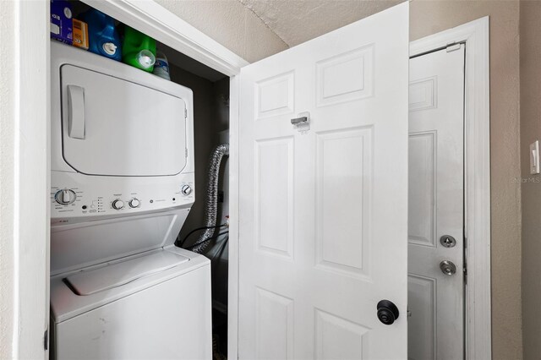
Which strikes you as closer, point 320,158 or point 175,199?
point 320,158

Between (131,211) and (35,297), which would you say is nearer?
(35,297)

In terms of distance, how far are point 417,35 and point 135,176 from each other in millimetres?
1753

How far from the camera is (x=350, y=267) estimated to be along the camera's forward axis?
0.97 metres

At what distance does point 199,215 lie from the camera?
2.15 metres

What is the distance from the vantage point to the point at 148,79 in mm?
1172

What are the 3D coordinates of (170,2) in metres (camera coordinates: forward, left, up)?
(0.99, 0.43, 0.77)

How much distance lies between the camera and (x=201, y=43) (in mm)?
1114

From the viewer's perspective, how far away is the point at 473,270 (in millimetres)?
1170

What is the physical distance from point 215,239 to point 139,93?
4.17ft

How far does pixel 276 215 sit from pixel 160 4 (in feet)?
3.51

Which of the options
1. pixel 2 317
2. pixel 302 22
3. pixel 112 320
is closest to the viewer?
pixel 2 317

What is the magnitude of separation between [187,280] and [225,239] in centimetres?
72

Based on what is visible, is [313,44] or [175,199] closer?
[313,44]

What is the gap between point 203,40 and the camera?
1.12 meters

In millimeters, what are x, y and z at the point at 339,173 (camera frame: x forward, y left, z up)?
(1001, -302, 28)

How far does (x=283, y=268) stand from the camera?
1173 mm

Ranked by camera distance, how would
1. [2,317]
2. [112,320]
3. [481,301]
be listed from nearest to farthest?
1. [2,317]
2. [112,320]
3. [481,301]

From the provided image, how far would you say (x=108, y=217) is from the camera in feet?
3.48

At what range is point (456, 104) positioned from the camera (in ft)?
4.02

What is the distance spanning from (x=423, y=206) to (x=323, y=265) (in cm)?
74

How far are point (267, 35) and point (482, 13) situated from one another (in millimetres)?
1186

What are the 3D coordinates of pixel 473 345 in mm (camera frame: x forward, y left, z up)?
(1160, -1033, -840)
